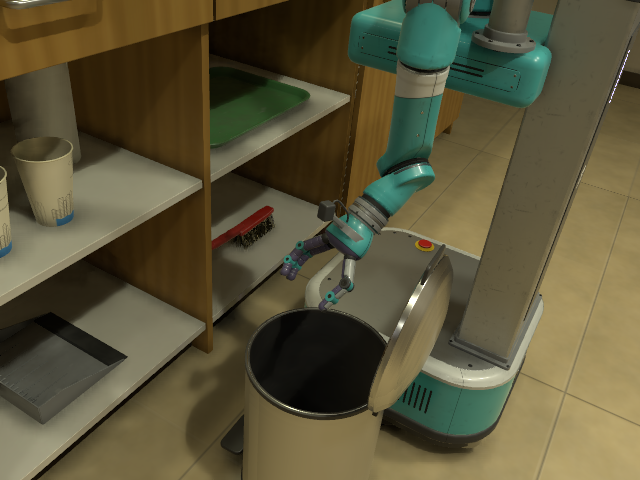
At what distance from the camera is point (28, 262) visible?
0.916 metres

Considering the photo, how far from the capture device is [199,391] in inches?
52.97

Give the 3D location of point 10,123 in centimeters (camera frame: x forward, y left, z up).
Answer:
(130.0, 67.4, 25.4)

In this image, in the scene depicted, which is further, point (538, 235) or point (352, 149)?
point (352, 149)

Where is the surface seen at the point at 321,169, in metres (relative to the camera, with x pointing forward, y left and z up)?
(1.794, -0.005, 0.212)

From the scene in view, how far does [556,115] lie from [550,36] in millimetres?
116

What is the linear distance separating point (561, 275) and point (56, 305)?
1436mm

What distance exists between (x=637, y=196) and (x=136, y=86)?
1.993 metres

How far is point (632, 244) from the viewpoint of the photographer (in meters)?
2.037

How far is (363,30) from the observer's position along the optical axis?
36.09 inches

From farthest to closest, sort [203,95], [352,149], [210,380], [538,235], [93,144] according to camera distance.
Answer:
[352,149]
[210,380]
[93,144]
[203,95]
[538,235]

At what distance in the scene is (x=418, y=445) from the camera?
127.9cm

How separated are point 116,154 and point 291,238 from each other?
608 millimetres

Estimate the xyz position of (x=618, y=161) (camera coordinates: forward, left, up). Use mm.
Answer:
(2595, -1298, 341)

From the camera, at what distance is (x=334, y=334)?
111.6cm

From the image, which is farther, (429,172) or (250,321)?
(250,321)

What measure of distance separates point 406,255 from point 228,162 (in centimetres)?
48.3

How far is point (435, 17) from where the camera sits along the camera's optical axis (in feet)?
2.369

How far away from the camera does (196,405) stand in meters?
1.313

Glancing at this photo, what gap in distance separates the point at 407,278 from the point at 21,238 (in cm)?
79.1

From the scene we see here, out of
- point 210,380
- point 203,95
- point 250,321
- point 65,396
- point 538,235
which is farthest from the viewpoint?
point 250,321

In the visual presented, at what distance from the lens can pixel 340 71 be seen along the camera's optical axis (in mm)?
1611
